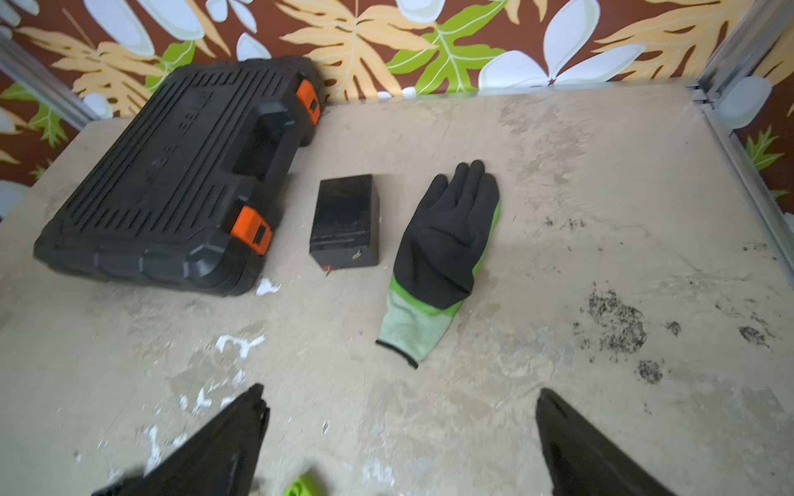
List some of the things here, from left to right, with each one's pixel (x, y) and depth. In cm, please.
- bright green object: [176, 56], 49.9 cm
- black plastic tool case: [183, 199], 33.3 cm
- black rectangular box: [345, 233], 30.9 cm
- black and green glove: [439, 256], 30.4 cm
- bright green object: [449, 61], 45.3 cm

